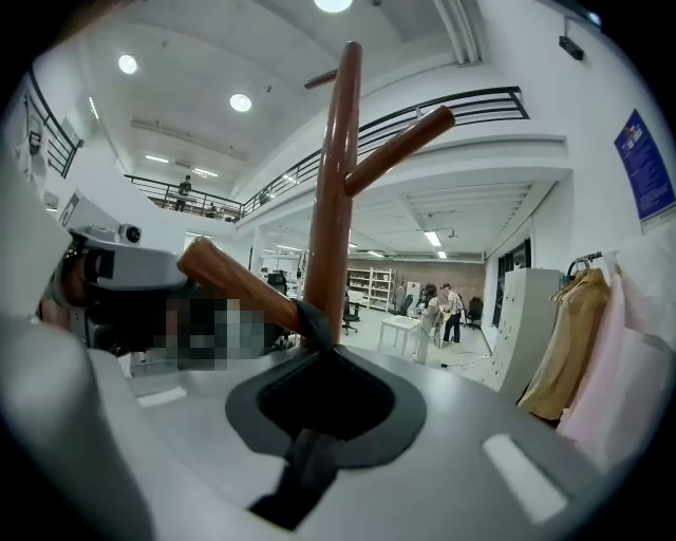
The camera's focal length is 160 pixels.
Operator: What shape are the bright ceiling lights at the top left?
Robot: Round
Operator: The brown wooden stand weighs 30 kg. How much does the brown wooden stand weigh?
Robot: The brown wooden stand weighs 30 kg.
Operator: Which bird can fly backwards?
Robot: The hummingbird
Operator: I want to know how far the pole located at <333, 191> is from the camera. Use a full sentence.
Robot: The camera sees the pole located at <333, 191> at a depth of 0.12 m.
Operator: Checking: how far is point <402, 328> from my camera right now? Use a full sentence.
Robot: From the viewpoint of this photo, point <402, 328> is 2.63 m away.
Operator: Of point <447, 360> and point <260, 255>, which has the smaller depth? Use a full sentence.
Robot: Of point <447, 360> and point <260, 255>, the lower depth value goes to point <447, 360>.
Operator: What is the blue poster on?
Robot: The white wall
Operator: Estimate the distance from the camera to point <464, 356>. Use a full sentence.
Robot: The camera's distance to point <464, 356> comes out to 2.76 m.
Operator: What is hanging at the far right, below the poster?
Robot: Clothes are hanging there on a rack.
